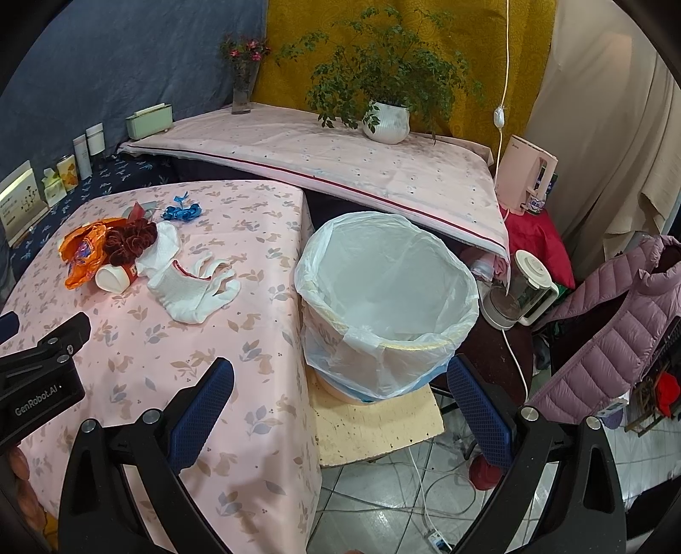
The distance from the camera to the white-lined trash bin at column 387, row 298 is 51.9 cm.
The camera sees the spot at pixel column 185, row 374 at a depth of 22.4 cm.
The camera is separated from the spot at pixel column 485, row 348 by 62.5 cm.
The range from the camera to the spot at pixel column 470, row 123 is 77.9 cm.
